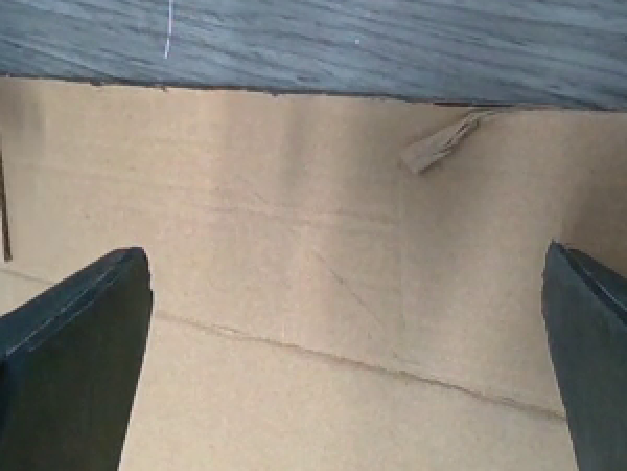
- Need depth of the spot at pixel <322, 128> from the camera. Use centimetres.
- about 17.7 centimetres
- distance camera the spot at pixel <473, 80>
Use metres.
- about 0.153 metres
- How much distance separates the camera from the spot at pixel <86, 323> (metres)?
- about 0.120 metres
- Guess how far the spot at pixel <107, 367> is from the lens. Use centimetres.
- about 12.9 centimetres
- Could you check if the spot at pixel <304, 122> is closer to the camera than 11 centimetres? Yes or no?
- no
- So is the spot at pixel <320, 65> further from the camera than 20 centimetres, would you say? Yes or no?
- no
